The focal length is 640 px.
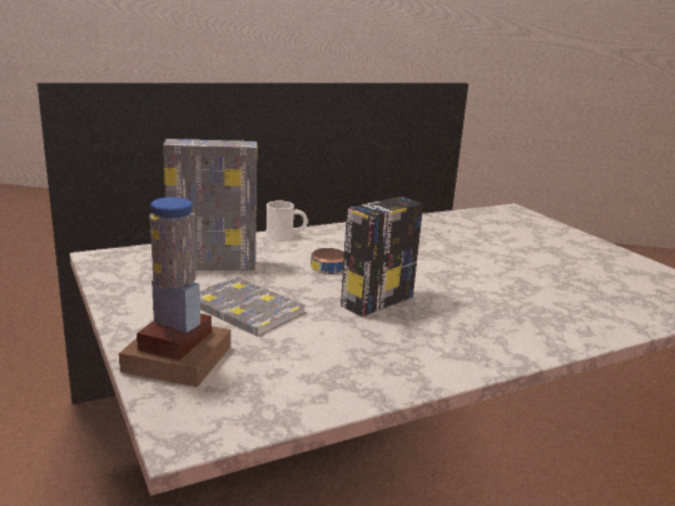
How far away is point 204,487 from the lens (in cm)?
167.3

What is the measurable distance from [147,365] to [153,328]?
0.193 ft

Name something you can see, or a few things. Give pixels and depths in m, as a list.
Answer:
- box (172, 338): 1.010 m
- book (248, 306): 1.248 m
- mug (282, 221): 1.620 m

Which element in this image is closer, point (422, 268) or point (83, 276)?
point (83, 276)

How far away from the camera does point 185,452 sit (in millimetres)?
863

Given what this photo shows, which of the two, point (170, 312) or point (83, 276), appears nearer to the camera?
point (170, 312)

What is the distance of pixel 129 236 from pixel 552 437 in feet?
4.62

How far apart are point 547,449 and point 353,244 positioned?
107.3 centimetres

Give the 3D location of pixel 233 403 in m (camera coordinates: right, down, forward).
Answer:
(-0.158, 0.229, 0.973)

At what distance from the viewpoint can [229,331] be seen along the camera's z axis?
3.650 ft

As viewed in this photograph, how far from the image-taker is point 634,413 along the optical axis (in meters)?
2.10

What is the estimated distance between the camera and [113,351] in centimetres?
109.5

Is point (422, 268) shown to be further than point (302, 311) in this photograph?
Yes

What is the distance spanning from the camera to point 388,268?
4.198ft

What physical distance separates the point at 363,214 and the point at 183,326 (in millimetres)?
392

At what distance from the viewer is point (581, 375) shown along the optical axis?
2312 mm

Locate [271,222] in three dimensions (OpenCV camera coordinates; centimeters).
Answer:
(-16.8, -7.8, 162.7)

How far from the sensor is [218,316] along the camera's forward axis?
122.7cm
